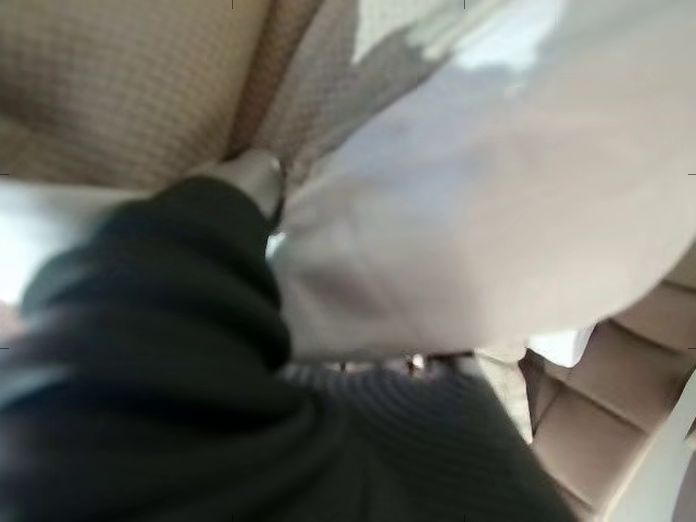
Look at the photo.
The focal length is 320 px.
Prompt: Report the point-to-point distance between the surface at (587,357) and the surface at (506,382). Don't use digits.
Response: Twenty centimetres

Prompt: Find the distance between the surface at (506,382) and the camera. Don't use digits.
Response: Seventy-eight centimetres

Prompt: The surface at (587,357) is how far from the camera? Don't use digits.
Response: Seventy-seven centimetres

